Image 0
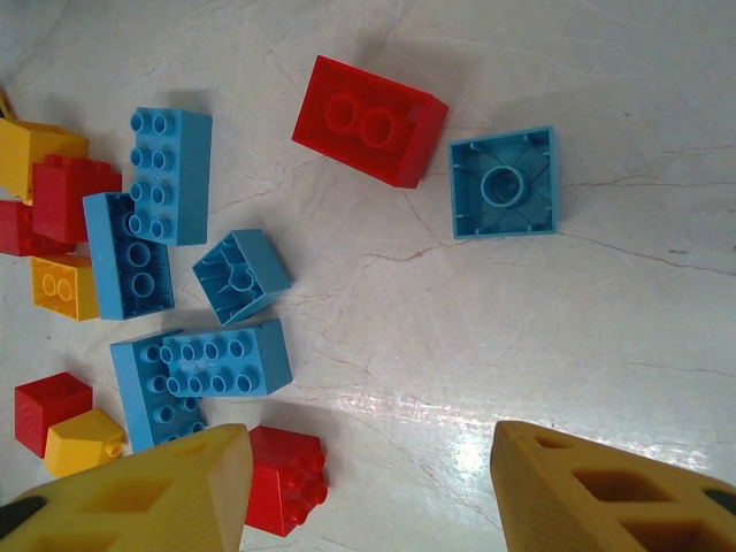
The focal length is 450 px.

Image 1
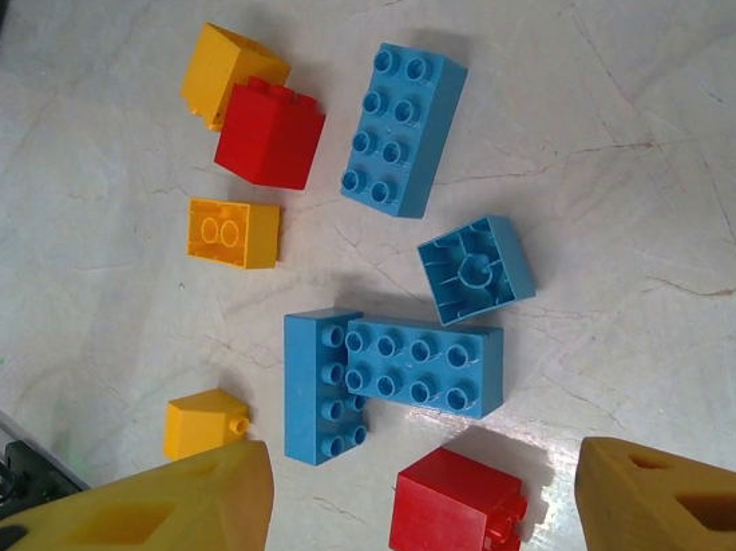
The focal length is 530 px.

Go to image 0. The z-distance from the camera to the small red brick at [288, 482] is 7.5 inches.
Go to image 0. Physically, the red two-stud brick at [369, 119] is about 2.0 inches in length.
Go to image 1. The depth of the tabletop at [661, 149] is 6.8 inches.
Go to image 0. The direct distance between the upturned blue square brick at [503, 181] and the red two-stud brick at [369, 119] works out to 2.0 inches.
